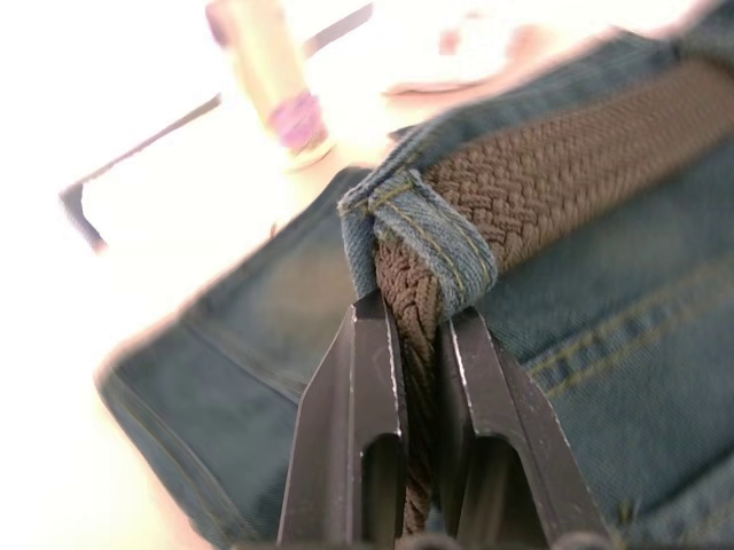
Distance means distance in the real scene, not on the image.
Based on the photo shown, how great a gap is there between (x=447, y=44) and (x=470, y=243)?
0.456m

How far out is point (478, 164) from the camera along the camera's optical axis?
0.102 m

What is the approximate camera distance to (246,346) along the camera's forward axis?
0.277m

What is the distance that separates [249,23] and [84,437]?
0.316 m

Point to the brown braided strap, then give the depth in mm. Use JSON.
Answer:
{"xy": [418, 334], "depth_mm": 75}

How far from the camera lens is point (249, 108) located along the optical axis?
401 mm

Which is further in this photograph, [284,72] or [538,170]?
[284,72]

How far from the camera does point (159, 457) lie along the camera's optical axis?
9.14 inches

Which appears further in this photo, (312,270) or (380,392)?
(312,270)

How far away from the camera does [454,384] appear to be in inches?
2.56

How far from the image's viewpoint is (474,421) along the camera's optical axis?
6.0 cm

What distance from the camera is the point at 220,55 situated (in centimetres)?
37.2

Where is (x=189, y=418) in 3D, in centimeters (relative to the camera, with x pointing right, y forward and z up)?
(-9.7, 24.6, -7.8)

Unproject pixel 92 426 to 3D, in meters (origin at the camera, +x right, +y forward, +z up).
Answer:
(-0.163, 0.265, -0.090)

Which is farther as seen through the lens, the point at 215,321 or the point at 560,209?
the point at 215,321

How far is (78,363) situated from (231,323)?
0.116 m

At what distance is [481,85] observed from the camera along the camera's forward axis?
46.3cm

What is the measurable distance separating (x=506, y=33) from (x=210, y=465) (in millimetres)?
512
